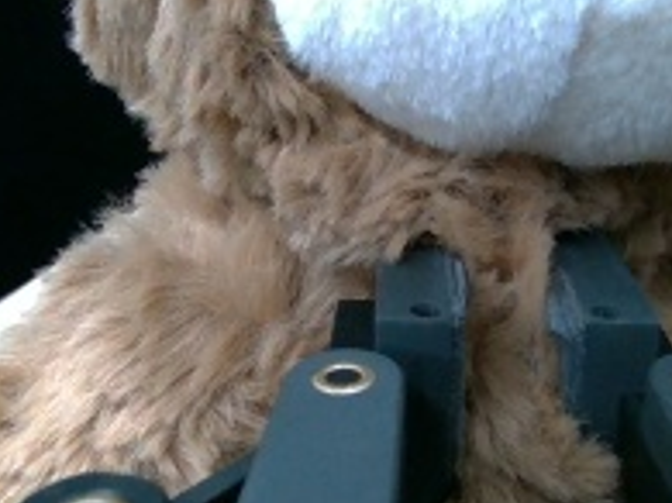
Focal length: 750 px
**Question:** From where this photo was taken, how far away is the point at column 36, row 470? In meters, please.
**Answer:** 0.098 meters

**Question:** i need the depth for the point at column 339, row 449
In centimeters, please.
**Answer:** 6.5 centimeters

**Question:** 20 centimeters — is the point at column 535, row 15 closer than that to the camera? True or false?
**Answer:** true

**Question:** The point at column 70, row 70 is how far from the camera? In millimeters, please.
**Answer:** 1354 millimeters

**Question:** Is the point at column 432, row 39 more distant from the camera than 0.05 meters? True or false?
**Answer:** true

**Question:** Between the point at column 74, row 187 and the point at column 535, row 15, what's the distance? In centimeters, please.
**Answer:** 145.2 centimeters

